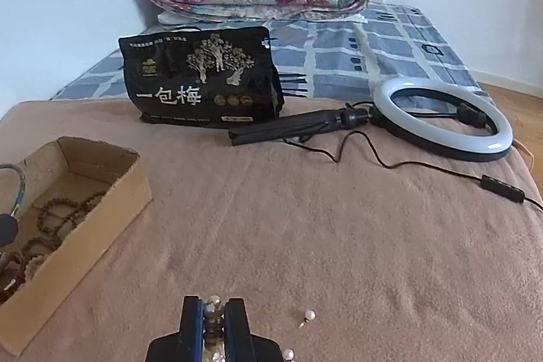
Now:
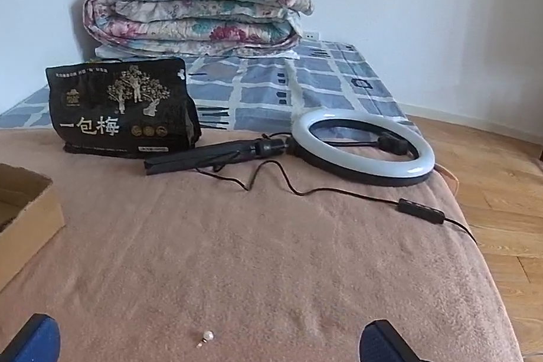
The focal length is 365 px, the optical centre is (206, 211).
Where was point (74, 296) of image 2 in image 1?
[168, 275]
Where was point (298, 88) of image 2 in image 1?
[371, 54]
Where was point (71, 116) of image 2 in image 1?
[149, 86]
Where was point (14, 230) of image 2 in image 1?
[103, 208]
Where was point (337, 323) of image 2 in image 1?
[430, 303]
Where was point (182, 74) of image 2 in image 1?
[266, 43]
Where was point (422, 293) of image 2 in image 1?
[507, 274]
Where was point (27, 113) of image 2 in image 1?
[95, 83]
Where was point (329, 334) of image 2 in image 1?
[423, 314]
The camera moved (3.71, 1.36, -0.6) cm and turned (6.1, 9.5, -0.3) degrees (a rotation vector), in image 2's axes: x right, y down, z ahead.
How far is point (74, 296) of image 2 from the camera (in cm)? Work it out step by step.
Match in image 1: (168, 275)
Lens distortion: too large to triangulate
Estimated depth ≈ 33.9 cm
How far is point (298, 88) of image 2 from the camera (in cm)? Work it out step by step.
Match in image 1: (371, 54)
Lens distortion: too large to triangulate
Estimated depth ≈ 83.8 cm
